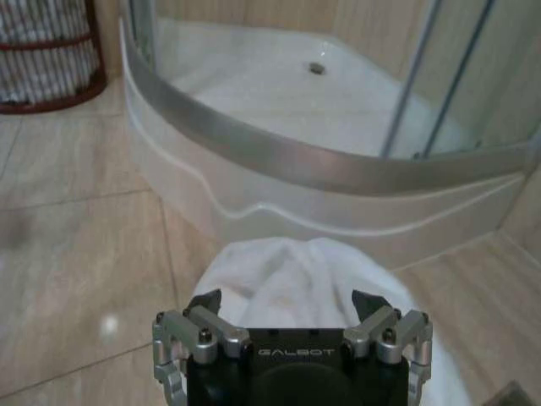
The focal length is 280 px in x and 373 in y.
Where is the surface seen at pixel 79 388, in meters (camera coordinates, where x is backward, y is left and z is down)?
(-0.390, 0.274, 0.193)

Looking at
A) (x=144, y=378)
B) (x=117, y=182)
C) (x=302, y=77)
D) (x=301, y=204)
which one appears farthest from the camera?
(x=302, y=77)

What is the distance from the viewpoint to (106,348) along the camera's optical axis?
42.5 cm

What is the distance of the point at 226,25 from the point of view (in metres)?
1.000

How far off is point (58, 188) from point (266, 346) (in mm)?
687

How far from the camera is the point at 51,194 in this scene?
23.79 inches

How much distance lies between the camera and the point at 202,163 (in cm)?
55.4

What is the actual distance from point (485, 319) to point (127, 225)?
74.8 cm

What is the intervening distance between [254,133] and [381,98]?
0.553m

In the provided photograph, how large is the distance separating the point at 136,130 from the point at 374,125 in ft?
1.986

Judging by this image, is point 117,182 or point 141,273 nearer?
point 141,273

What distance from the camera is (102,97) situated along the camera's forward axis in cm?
85.3

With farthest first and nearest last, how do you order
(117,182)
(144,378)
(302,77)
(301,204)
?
(302,77)
(117,182)
(301,204)
(144,378)

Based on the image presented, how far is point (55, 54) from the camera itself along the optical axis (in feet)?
2.295

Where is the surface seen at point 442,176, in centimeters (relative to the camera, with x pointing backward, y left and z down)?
(-52.1, -32.4, -4.6)

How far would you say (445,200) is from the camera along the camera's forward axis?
561 millimetres

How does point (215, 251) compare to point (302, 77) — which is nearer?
point (215, 251)

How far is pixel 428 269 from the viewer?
0.619 m

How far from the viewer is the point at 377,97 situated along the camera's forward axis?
2.814 ft

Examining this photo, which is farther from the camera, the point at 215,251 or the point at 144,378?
the point at 215,251

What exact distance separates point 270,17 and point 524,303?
99.2cm

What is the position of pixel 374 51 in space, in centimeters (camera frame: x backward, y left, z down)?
(-100.2, -37.5, -43.1)

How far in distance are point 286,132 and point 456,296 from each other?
1.520 feet
